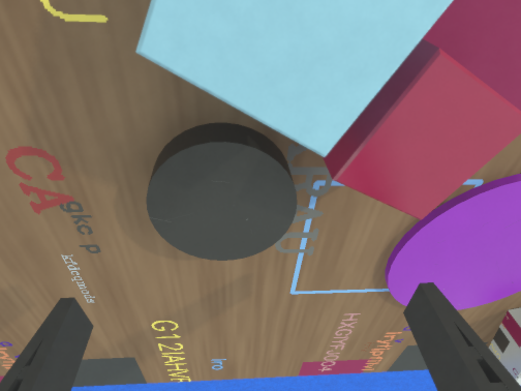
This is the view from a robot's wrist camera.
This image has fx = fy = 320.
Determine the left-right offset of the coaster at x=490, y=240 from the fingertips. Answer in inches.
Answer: right by 4.4 inches
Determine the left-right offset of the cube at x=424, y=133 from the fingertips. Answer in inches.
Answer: right by 1.6 inches
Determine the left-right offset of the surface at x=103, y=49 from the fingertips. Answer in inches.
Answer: left by 1.5 inches
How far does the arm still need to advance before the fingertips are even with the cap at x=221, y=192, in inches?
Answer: roughly 1.1 inches
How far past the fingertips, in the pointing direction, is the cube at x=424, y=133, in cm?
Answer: roughly 0.8 centimeters
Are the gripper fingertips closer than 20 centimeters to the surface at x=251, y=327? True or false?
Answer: true
